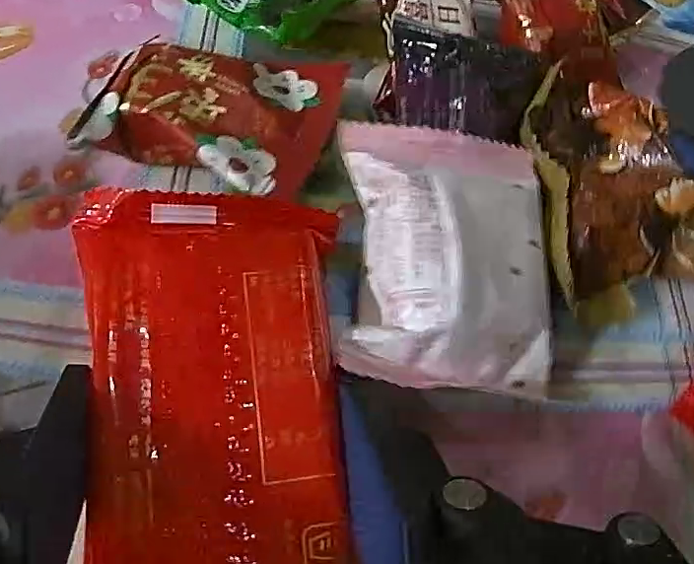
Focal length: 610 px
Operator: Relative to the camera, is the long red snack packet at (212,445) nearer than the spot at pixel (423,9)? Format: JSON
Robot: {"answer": true}
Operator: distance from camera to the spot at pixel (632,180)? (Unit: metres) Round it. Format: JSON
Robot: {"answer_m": 0.14}
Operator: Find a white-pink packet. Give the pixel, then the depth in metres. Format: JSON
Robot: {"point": [450, 266], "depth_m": 0.13}
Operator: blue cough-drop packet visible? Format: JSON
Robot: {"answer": false}
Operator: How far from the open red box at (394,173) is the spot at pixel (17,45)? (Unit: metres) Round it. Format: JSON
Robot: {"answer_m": null}
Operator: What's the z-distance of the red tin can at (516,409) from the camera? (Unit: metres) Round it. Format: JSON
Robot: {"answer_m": null}
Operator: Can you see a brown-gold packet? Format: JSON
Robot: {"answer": true}
